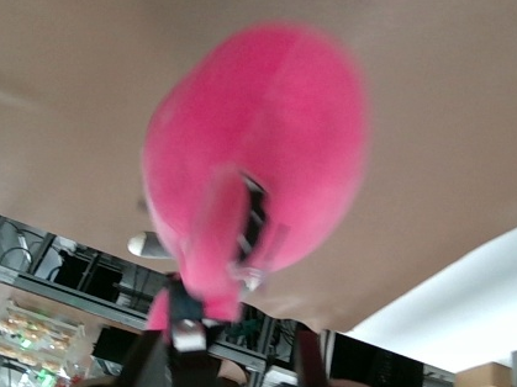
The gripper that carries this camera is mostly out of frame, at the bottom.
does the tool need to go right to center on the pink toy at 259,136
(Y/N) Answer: Y.
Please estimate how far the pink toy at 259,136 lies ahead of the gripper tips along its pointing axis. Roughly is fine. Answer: 13 centimeters.
